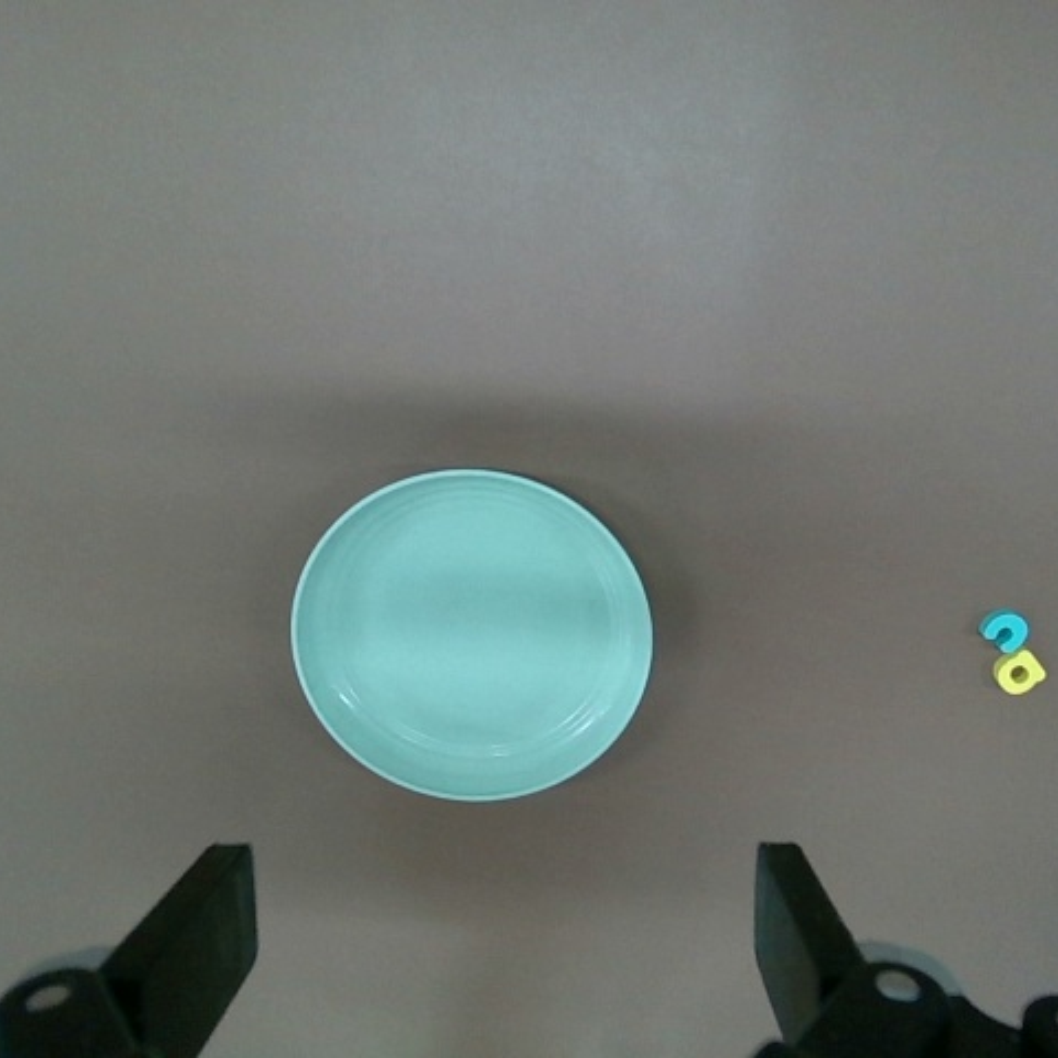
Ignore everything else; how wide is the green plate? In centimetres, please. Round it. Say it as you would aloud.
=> Twenty centimetres.
